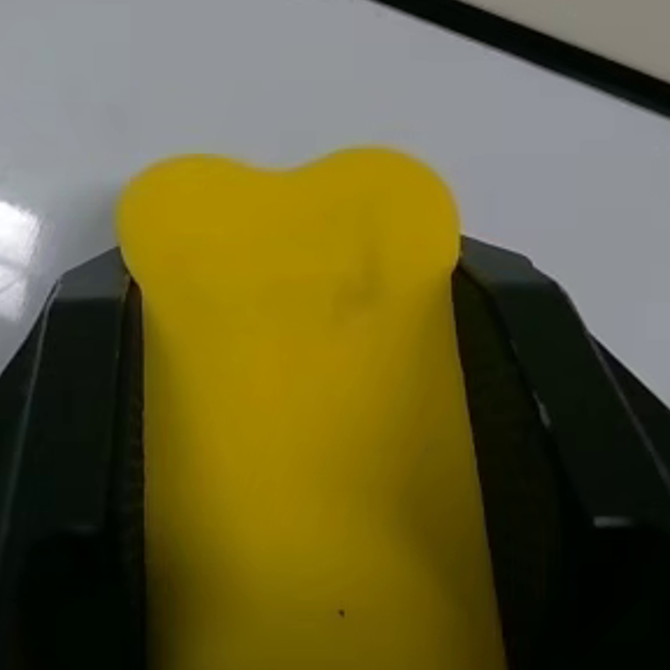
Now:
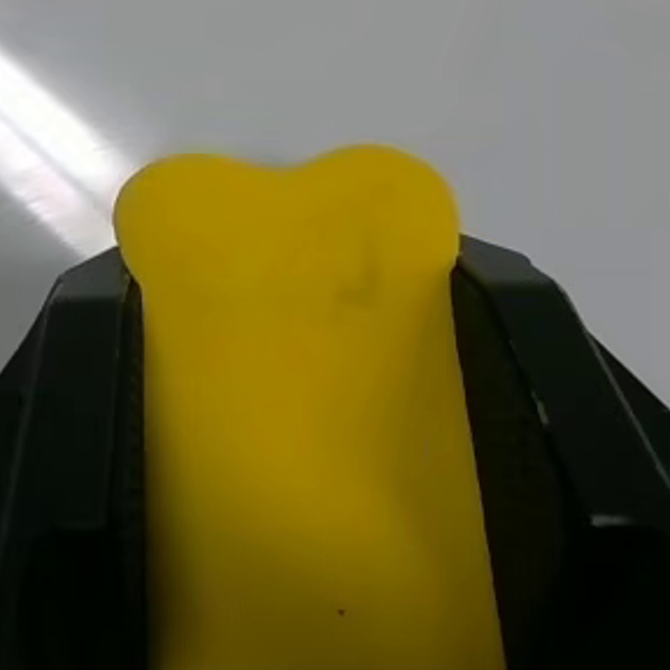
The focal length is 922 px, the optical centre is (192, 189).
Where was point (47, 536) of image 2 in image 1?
on the gripper
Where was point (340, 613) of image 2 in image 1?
moved
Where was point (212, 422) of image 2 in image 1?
moved
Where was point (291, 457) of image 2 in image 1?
moved
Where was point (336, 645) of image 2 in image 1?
moved
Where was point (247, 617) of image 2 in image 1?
moved
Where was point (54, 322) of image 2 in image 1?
on the gripper
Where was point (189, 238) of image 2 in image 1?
moved
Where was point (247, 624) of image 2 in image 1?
moved
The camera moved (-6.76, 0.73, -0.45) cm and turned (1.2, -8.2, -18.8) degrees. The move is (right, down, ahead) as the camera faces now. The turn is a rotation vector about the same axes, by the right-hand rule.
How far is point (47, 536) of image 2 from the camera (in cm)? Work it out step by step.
In image 1: it moves with the camera, so can't triangulate
Depth by eye ≈ 6.0 cm
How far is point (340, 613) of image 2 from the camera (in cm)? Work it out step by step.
In image 1: it moved, so can't triangulate
Depth by eye ≈ 7.2 cm
